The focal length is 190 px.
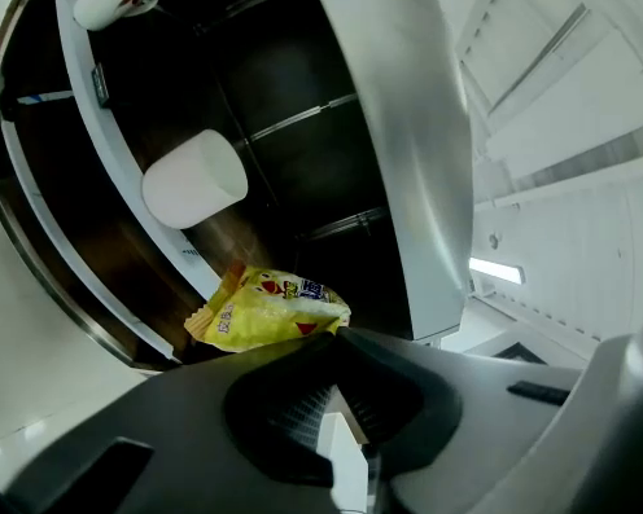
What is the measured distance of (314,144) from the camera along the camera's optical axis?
0.487 m

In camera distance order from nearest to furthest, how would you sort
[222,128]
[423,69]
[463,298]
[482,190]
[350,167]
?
[423,69] < [463,298] < [222,128] < [350,167] < [482,190]

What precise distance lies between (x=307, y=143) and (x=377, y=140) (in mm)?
447

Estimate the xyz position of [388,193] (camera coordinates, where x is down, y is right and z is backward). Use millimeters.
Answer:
(-46, 49, -135)

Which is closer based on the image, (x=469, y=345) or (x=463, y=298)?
(x=463, y=298)

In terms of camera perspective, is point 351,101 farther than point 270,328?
Yes

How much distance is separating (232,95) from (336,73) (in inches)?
10.92

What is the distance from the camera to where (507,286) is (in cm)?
241.4

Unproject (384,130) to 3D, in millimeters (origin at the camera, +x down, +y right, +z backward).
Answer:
(-81, 40, -107)

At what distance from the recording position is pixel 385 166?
12.2cm

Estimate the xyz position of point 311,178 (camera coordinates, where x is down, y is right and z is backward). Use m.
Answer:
(-0.230, -0.030, -0.543)

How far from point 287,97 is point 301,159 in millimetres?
172

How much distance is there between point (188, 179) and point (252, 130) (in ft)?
1.323

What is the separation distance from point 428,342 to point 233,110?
0.674 m

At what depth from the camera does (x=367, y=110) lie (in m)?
0.100

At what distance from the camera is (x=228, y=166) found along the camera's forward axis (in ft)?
0.612

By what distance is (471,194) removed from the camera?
5.16 inches

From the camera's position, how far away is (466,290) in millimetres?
204

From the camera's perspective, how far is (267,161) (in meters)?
0.507

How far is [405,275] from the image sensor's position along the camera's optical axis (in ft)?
0.612

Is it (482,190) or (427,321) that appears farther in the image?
(482,190)

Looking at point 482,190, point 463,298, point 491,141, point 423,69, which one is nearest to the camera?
point 423,69

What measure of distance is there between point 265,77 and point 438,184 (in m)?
0.526
